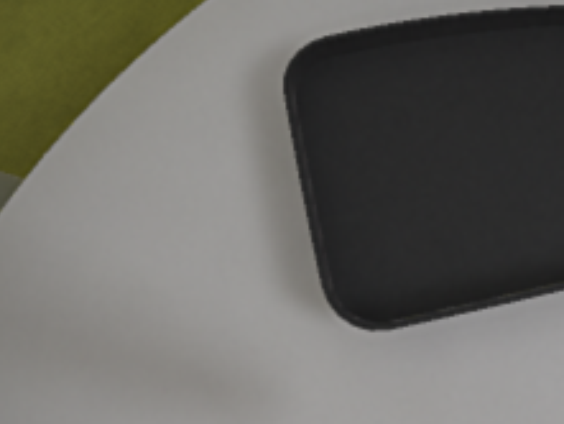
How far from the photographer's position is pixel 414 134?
8.42 inches

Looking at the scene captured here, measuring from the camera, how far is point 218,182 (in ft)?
0.768

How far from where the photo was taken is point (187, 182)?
238 mm

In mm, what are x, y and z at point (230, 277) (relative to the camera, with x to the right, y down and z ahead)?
(-25, 30, 224)

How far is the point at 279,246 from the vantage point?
0.221m

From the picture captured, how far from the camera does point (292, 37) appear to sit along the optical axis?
9.48 inches

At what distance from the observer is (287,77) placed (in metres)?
0.215

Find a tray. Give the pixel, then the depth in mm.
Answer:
(504,157), 203 mm

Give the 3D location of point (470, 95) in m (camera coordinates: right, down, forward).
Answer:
(0.087, -0.059, 0.212)

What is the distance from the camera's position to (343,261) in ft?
0.690

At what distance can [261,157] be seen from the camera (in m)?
0.231
